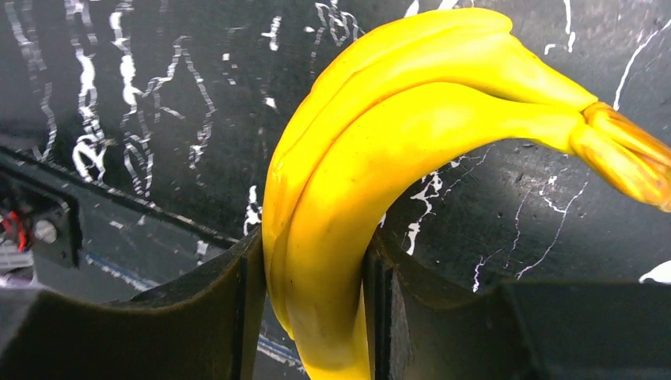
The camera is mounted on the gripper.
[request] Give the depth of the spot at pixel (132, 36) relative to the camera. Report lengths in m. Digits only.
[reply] 0.199
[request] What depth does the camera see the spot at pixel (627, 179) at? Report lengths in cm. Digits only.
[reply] 9.3
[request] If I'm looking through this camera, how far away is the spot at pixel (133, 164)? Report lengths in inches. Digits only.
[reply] 9.2
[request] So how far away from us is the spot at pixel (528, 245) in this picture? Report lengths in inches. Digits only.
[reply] 6.8
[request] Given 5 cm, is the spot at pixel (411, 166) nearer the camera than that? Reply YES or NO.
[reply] NO
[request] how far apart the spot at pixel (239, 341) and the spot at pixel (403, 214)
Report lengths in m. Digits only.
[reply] 0.116
